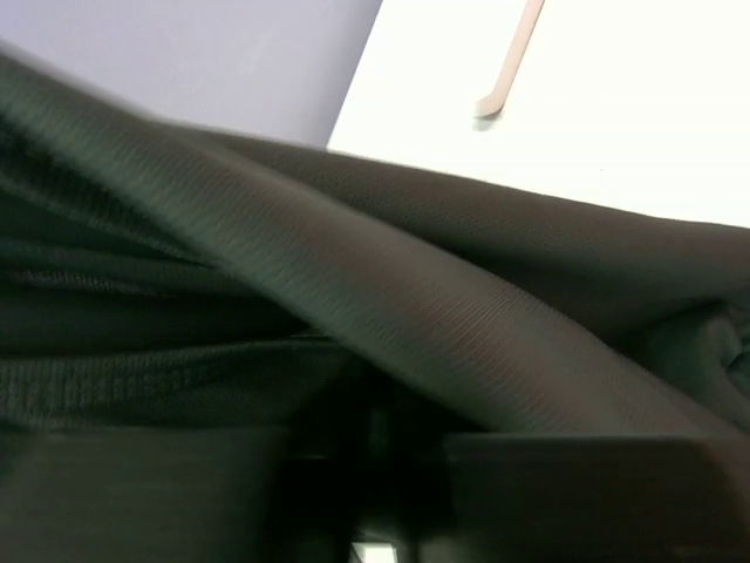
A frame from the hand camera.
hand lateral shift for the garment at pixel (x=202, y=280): Left by 4.0 centimeters.
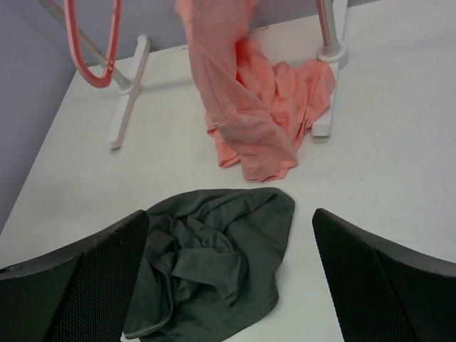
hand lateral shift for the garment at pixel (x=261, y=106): Right by 4.4 centimeters.
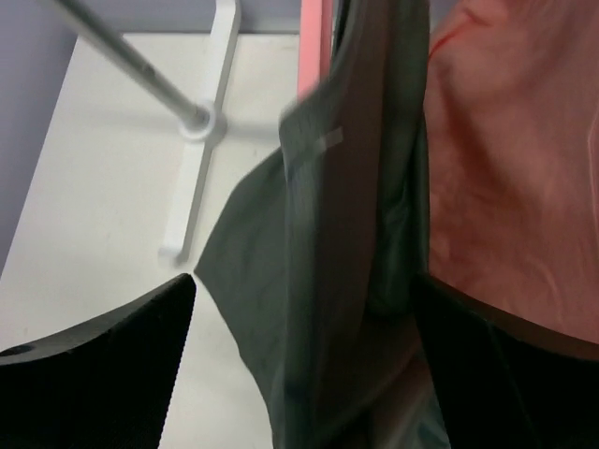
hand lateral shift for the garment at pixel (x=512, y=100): Right by 14.6 centimeters.
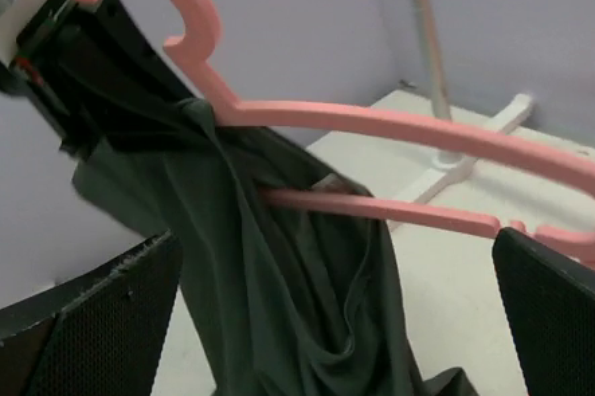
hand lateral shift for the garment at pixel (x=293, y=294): Left by 3.4 centimeters.
